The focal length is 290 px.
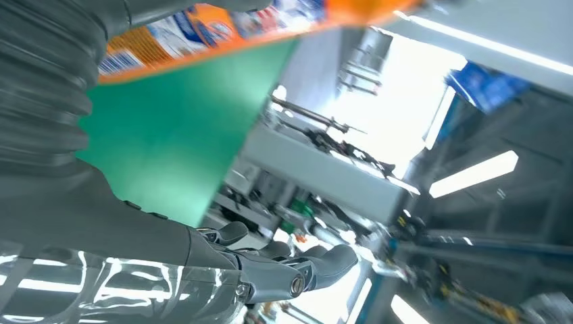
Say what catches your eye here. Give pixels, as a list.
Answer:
- bottle (203, 31)

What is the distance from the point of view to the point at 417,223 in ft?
5.63
